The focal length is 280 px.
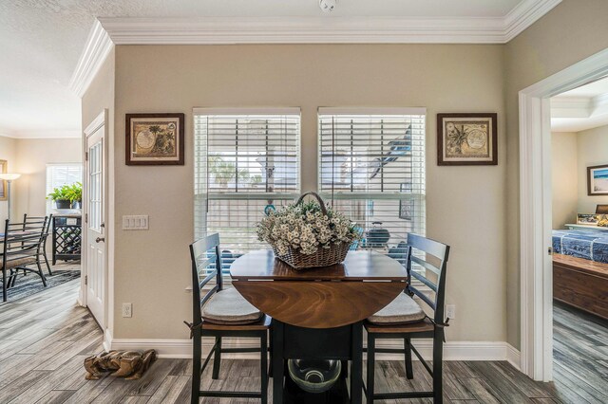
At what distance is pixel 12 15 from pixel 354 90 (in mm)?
2525

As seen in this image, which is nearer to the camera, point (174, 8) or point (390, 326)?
point (390, 326)

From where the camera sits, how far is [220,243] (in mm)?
2219

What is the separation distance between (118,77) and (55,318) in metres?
2.48

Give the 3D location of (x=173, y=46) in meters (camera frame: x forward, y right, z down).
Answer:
(2.15, -0.99, -1.18)

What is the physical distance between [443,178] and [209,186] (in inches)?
70.8

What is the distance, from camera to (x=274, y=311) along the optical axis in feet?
4.44

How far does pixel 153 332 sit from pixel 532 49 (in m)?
3.38

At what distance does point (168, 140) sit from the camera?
2.15 m

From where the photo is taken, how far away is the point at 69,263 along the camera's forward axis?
4.96m

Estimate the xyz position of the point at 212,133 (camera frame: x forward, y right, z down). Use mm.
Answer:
(2197, -712, -535)

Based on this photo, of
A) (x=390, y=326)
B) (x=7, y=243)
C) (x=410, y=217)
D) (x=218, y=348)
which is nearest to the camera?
(x=390, y=326)

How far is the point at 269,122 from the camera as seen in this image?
2.18m

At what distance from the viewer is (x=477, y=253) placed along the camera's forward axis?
214 cm

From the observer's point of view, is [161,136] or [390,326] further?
[161,136]

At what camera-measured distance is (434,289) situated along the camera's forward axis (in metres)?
1.61

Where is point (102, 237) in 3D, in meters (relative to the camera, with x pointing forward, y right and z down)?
(2.49, -1.78, 0.31)

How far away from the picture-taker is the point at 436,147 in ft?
7.07

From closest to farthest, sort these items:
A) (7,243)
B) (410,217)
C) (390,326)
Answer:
1. (390,326)
2. (410,217)
3. (7,243)

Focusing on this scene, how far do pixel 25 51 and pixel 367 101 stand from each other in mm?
3016

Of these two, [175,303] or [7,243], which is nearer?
[175,303]

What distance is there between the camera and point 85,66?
2.68 m

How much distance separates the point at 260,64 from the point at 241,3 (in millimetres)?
396
